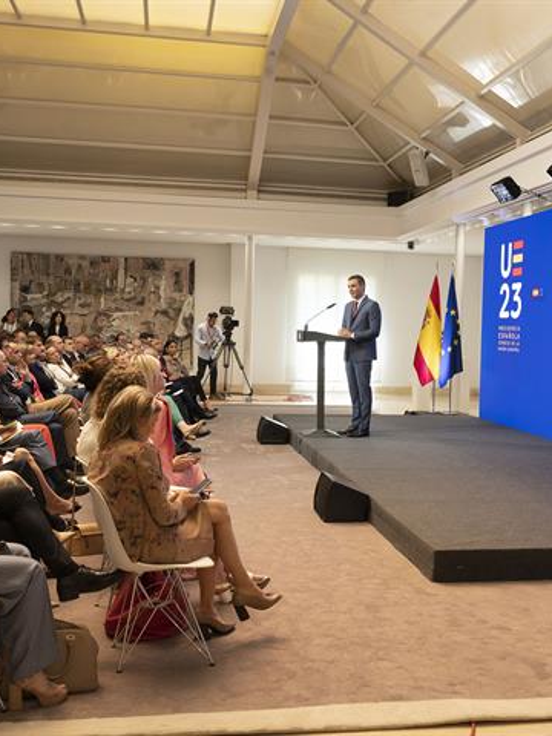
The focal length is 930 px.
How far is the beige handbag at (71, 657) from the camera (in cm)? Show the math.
Opposite edges: (74, 622), (74, 694)
Physical size ≈ 24.9 cm
Size in the image = 694 - 622 = 72 px
Distance from the camera = focal length * physical size / size in the image = 930 * 24.9 / 72 = 321.6 cm
